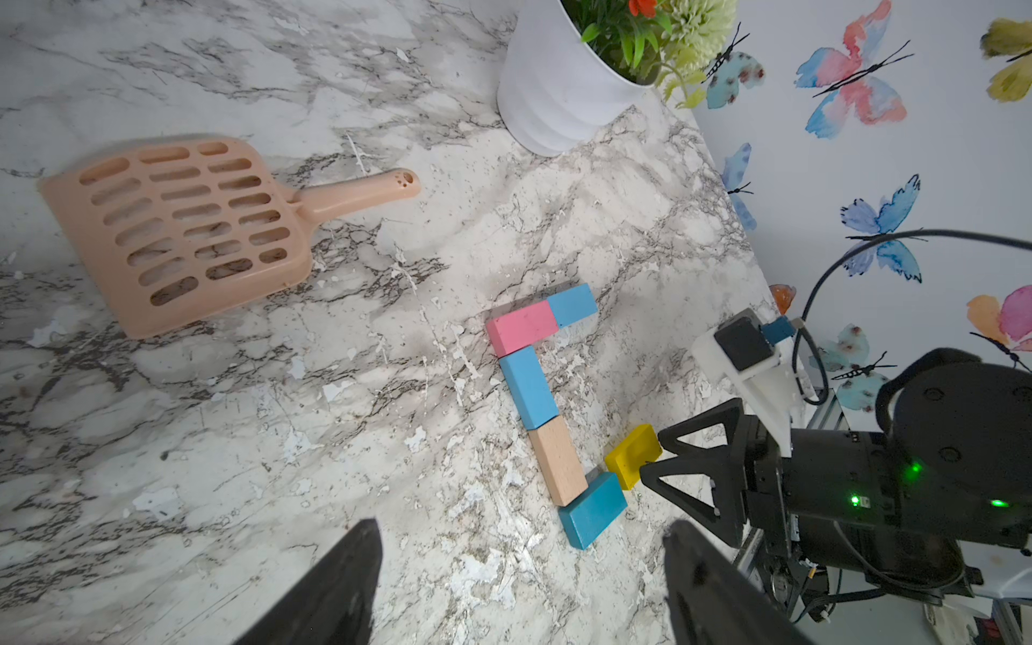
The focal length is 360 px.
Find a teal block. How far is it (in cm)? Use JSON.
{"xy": [594, 511], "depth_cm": 29.2}
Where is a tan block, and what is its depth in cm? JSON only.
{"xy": [558, 461], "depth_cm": 28.6}
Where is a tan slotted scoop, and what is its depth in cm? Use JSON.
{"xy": [179, 223], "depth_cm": 18.9}
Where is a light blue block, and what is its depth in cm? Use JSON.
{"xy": [527, 385], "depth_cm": 28.8}
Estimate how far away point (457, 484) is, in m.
0.26
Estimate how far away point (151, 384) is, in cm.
18.5
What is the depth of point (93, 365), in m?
0.18
